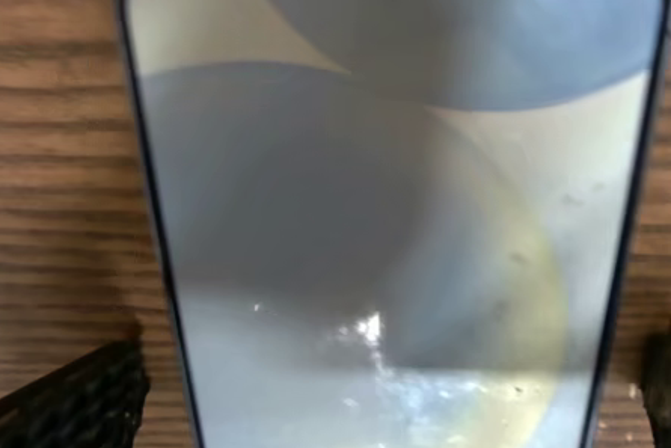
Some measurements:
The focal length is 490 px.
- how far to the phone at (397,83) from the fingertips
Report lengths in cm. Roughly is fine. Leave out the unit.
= 5
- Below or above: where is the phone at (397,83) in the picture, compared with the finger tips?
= above
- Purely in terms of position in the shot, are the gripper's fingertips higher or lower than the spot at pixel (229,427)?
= higher
